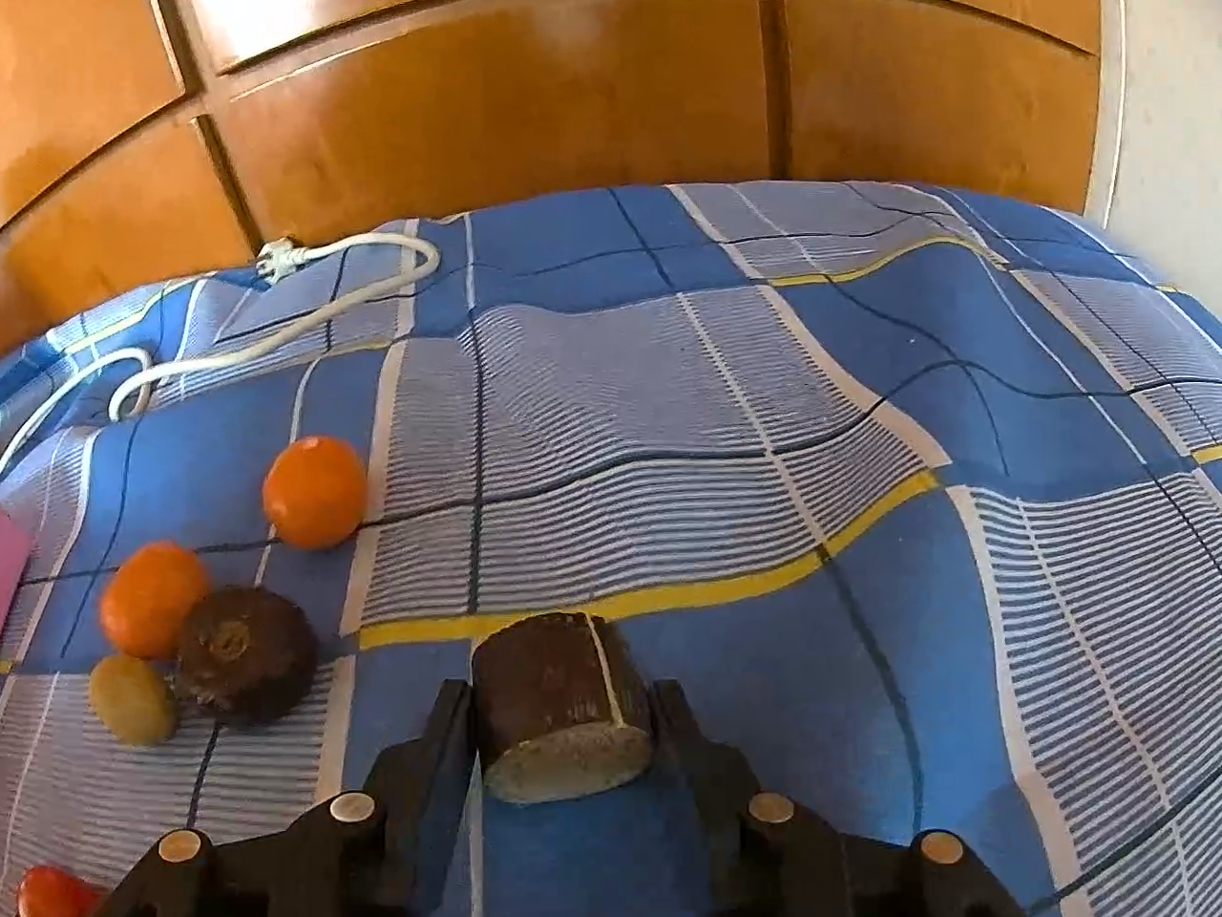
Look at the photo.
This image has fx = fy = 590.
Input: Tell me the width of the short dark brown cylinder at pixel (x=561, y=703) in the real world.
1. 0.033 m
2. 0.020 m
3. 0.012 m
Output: 1.
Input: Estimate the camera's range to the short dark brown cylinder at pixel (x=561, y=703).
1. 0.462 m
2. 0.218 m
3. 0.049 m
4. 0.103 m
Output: 4.
